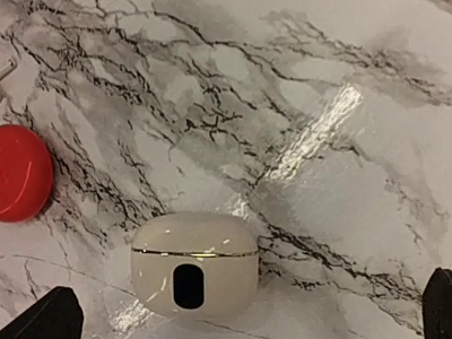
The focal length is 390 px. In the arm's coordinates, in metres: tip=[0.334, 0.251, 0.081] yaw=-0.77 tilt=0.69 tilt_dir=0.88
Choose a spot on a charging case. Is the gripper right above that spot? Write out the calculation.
Charging case: at (193, 259)
Where the gripper would land: (247, 277)
Offset right in the picture: about -0.021 m
Offset up in the picture: about 0.007 m
Picture right, in the arm's axes = (cos(yaw), sin(yaw)) = (cos(-0.77), sin(-0.77)) = (0.718, -0.696)
Picture up, in the arm's axes = (-sin(yaw), cos(yaw)) = (0.696, 0.718)
Move = offset right * picture right + offset up * picture up = -0.021 * (0.718, -0.696) + 0.007 * (0.696, 0.718) = (-0.010, 0.020) m
New position = tip + move = (0.334, 0.251) + (-0.010, 0.020) = (0.324, 0.271) m
Length of the move = sqrt((-0.010)^2 + 0.020^2) = 0.022 m
Lined up (within 0.02 m)? 0.022 >= 0.02, so no
